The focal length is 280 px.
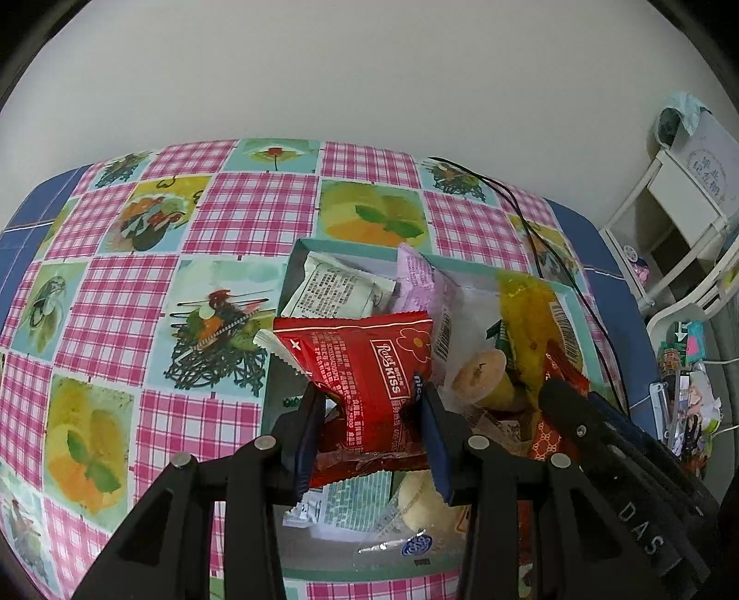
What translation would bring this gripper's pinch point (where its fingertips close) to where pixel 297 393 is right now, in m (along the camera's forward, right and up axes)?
(0.038, -0.044, -0.013)

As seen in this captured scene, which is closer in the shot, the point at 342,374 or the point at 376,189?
the point at 342,374

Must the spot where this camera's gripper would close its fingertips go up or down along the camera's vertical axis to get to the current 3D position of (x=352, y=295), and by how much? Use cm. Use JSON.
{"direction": "up", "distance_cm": 4.8}

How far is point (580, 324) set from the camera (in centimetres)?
24.2

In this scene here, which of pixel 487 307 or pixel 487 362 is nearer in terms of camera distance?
pixel 487 362

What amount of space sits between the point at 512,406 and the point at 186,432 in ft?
0.741

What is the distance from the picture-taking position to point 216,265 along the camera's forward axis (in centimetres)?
21.6

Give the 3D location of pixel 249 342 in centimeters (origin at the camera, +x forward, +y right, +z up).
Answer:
(19.2, -8.6, -1.8)

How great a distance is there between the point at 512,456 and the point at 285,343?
9.2 centimetres

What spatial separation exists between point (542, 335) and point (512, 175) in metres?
0.369

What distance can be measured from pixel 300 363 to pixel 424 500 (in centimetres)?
8.9

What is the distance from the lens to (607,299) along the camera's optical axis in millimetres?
321

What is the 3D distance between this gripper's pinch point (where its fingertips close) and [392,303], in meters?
0.081

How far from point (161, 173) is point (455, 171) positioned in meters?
0.401

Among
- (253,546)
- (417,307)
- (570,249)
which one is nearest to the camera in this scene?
(253,546)

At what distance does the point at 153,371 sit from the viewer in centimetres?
16.3

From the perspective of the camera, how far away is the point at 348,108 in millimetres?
307

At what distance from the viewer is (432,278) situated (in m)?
0.195

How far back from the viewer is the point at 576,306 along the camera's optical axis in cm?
24.8

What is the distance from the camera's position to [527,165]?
378 millimetres

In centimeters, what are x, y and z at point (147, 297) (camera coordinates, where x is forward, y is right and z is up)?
(18.7, -18.8, 1.6)

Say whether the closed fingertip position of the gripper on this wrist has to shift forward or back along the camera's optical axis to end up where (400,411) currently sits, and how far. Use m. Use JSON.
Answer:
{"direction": "back", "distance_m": 0.032}

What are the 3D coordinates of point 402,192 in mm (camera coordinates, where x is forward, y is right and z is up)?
(304, 39, 144)

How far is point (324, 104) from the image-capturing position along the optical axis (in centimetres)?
29.9

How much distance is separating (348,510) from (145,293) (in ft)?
0.749

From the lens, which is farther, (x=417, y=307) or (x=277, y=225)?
(x=277, y=225)

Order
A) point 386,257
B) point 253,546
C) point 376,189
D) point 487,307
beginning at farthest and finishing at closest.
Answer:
point 376,189
point 487,307
point 386,257
point 253,546
